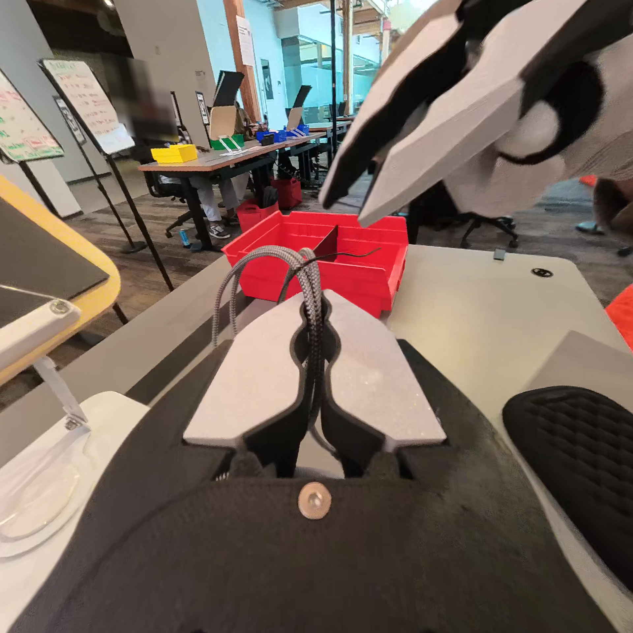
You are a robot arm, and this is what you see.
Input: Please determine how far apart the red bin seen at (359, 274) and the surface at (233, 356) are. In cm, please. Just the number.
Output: 32.0
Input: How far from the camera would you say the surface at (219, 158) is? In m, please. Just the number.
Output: 2.171
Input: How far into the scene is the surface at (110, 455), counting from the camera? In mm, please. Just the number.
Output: 292
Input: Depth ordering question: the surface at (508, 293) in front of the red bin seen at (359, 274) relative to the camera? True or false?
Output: false
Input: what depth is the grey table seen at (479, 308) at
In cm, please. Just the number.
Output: 44.7
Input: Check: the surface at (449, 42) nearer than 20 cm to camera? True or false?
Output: true
